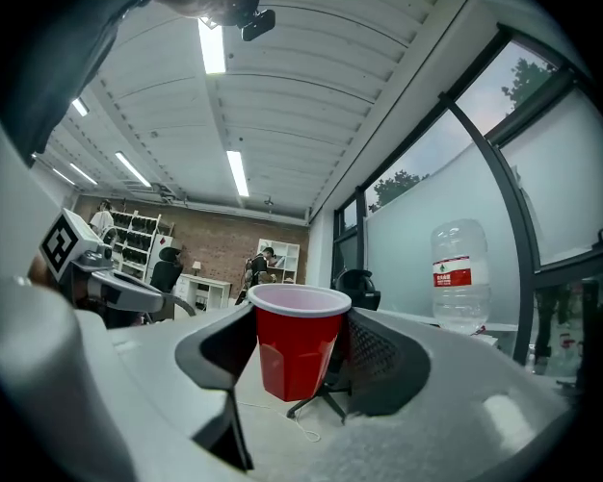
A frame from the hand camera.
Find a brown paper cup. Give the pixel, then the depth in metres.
I can't tell, because I don't see any brown paper cup.
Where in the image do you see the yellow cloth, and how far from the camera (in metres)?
I can't tell, because I don't see any yellow cloth.
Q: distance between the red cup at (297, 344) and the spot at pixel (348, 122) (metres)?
The red cup at (297, 344) and the spot at pixel (348, 122) sit about 2.02 m from each other.
